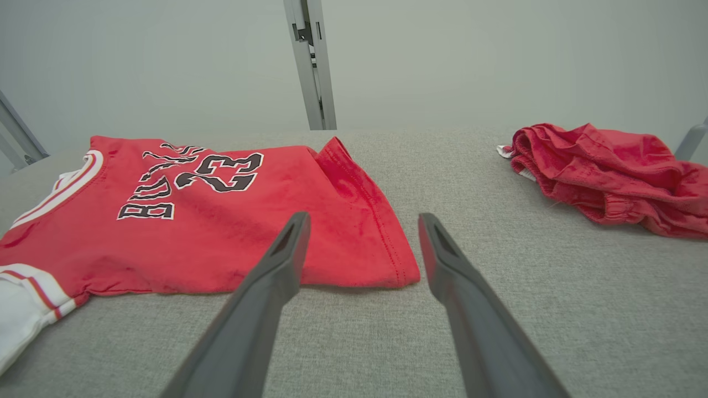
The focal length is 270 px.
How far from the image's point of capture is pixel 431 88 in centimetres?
66.8

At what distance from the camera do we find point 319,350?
166 mm

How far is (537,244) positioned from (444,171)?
11.9cm

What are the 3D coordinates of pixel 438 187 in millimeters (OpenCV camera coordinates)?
(87, -11, 278)

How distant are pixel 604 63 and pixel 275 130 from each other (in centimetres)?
81.8

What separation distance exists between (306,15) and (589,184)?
64.2cm

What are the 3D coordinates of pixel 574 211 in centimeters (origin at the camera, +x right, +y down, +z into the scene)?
(19.7, 1.2, 23.7)

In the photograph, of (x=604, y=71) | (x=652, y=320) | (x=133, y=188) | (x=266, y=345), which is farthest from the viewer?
(x=604, y=71)

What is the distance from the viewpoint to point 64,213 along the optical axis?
0.281 m

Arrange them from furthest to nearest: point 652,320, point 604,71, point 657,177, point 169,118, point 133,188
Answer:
point 169,118, point 604,71, point 133,188, point 657,177, point 652,320

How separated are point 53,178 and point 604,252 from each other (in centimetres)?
66.8

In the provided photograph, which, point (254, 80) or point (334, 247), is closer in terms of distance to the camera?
point (334, 247)

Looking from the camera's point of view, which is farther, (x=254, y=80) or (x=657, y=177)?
(x=254, y=80)

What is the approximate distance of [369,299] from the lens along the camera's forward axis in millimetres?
188

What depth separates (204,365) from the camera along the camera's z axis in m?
0.055

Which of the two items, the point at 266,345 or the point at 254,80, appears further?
the point at 254,80

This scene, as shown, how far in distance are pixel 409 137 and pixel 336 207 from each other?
214mm

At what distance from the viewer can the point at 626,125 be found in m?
0.652

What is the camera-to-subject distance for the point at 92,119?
2.717 feet

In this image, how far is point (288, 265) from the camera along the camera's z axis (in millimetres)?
81

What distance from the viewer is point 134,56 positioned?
69.7cm

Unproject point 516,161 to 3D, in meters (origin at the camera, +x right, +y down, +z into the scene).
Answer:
(0.170, -0.039, 0.282)

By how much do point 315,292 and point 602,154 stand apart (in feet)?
0.798
